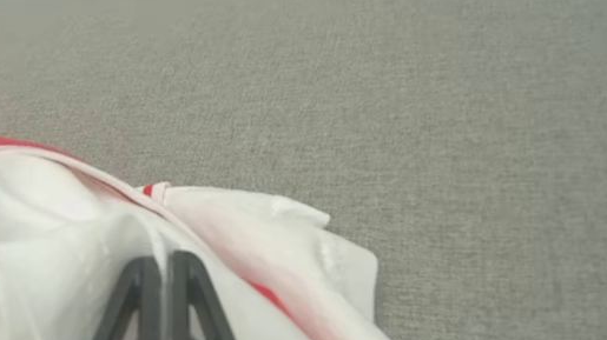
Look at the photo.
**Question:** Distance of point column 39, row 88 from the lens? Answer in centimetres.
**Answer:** It's about 29.8 centimetres away.

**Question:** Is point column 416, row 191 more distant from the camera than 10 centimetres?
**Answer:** yes

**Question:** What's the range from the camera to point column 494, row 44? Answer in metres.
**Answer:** It's roughly 0.245 metres from the lens.

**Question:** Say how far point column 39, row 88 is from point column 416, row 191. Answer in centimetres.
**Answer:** Roughly 21.0 centimetres.

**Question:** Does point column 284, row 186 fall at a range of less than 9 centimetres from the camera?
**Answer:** no

